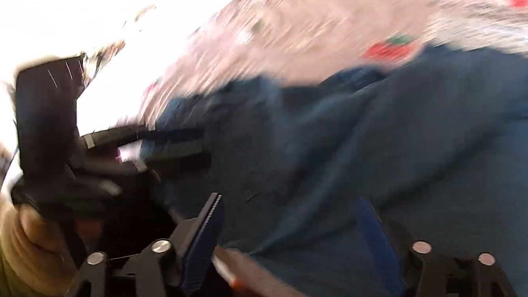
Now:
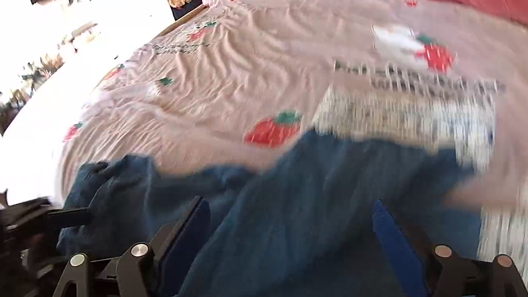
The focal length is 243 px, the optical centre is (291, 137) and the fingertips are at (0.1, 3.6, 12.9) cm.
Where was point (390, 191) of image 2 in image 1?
[515, 88]
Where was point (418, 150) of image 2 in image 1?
[524, 56]
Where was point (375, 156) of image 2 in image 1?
[494, 61]
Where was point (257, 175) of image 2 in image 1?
[394, 72]
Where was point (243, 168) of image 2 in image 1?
[375, 70]
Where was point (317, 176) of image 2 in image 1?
[450, 72]
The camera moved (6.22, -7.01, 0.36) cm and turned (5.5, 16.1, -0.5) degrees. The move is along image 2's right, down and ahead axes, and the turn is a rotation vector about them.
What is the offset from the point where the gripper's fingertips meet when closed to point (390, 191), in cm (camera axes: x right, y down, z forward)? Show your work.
Match in image 1: (515, 88)
Lens distortion: too large to triangulate
Depth ≈ 17.2 cm
Right of the camera ≈ 7.6 cm
Down from the camera ≈ 4.1 cm
Offset = (right, down, depth) - fingertips = (7.6, 4.1, 17.2) - (0.1, 3.6, 12.9) = (7.5, 0.5, 4.3) cm
Between the fingers? no
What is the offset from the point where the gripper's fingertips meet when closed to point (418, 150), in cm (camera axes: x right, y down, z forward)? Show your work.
Match in image 1: (524, 56)
Lens distortion: too large to triangulate
Depth ≈ 19.6 cm
Right of the camera ≈ 11.3 cm
Down from the camera ≈ 1.2 cm
Offset = (right, down, depth) - fingertips = (11.3, 1.2, 19.6) - (0.1, 3.6, 12.9) = (11.2, -2.4, 6.7) cm
Between the fingers? no
